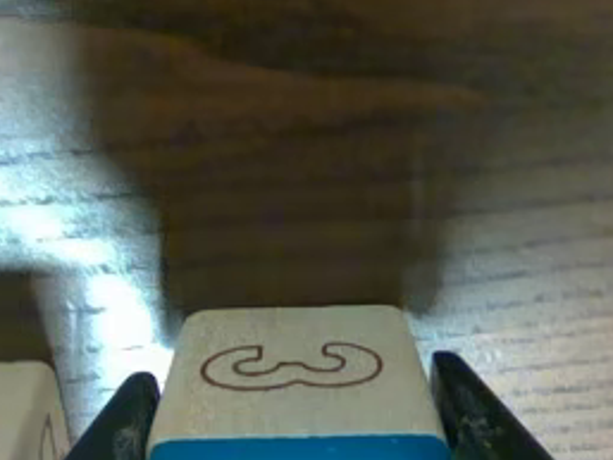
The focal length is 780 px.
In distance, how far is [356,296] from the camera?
106 mm

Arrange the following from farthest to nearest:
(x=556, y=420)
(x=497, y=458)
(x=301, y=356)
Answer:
(x=556, y=420) → (x=301, y=356) → (x=497, y=458)

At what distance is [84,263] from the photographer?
100 mm

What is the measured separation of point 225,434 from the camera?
7.8 centimetres

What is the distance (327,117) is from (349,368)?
1.15 inches

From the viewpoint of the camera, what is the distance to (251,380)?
88mm

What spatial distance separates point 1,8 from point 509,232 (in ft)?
0.225

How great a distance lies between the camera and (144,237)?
99mm

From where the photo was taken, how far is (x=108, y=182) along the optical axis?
0.095 meters

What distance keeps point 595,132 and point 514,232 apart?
1.6cm

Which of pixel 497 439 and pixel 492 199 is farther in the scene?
pixel 492 199

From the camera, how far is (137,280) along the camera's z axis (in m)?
0.102

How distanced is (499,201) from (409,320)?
0.021 meters

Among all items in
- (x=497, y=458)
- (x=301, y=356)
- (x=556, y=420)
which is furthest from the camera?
(x=556, y=420)

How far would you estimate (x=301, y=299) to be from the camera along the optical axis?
0.346 ft

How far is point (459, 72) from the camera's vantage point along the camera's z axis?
0.300 feet

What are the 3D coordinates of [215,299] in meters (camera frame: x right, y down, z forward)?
(-0.012, 0.009, 0.105)

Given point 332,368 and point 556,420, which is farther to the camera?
point 556,420

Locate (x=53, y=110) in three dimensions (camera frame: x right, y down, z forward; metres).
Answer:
(-0.030, -0.014, 0.090)

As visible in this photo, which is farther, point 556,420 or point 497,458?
point 556,420

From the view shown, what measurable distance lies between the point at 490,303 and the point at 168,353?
0.146 ft

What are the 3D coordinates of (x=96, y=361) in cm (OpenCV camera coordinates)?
(-2.9, 1.8, 10.8)
